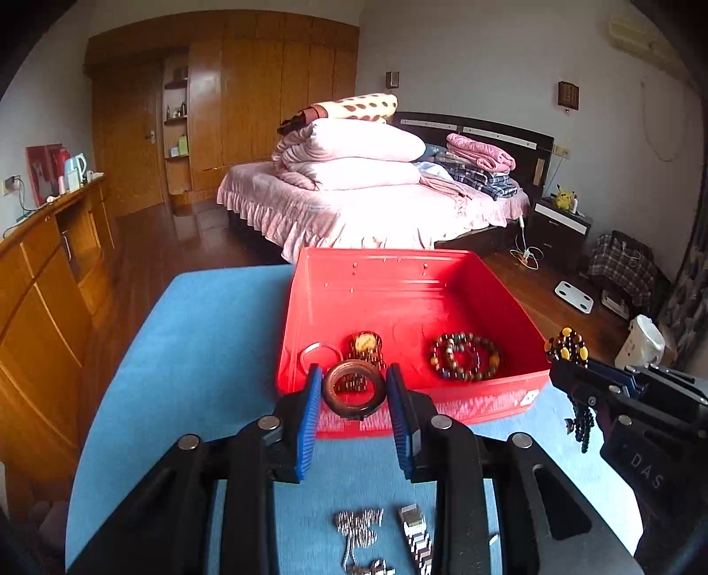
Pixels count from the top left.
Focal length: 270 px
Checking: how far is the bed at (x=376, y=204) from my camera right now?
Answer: roughly 97.8 cm
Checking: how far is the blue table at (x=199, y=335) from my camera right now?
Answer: roughly 29.3 cm
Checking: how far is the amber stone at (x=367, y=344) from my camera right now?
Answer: roughly 29.1 cm
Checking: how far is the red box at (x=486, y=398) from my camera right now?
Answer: roughly 19.1 cm
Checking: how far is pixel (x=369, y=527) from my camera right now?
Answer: roughly 14.4 cm
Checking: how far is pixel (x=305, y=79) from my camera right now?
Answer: roughly 254.2 cm
